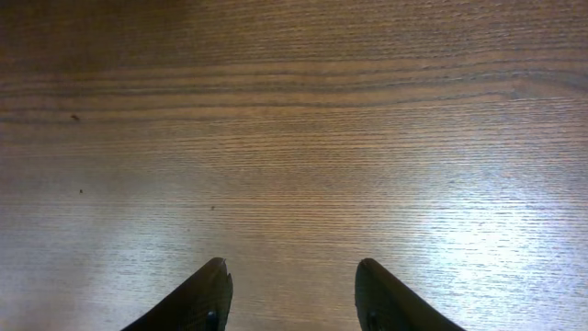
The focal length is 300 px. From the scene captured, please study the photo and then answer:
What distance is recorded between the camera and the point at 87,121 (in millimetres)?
228

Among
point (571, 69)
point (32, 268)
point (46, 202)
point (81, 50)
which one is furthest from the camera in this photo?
point (32, 268)

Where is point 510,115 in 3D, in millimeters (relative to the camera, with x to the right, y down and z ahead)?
(135, -30, 182)

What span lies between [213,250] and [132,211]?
0.075 m

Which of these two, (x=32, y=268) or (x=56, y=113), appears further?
(x=32, y=268)

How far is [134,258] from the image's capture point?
26.1 cm

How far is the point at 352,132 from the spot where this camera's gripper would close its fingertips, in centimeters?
12.6

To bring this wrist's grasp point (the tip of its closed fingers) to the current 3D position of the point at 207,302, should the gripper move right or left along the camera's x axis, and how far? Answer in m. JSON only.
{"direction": "left", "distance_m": 0.021}

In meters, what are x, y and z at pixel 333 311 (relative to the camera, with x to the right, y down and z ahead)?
(0.035, 0.121, 0.245)

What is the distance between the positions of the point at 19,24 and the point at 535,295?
421 millimetres

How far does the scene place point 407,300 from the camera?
0.065 meters

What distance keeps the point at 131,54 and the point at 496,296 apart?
1.041 ft

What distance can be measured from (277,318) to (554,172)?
0.231 metres

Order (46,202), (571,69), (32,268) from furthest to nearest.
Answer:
1. (32,268)
2. (46,202)
3. (571,69)

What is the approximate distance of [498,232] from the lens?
0.205 metres

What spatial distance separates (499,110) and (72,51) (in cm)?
29.3

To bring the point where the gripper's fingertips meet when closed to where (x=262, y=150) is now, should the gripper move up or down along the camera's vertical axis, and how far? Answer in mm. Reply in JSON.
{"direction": "up", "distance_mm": 45}

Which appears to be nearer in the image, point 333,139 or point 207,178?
point 333,139

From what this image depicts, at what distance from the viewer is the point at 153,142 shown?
0.224 meters

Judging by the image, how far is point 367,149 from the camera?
0.202 meters

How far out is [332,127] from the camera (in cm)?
20.1

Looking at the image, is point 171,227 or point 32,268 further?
point 32,268

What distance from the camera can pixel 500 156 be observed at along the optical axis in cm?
19.0

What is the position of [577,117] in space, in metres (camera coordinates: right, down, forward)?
(0.171, -0.028, 0.177)

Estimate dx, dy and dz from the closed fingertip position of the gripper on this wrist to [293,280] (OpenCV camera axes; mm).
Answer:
(2, 60, 148)

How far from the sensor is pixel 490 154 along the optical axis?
0.190m

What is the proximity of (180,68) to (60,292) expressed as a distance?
25.8 cm
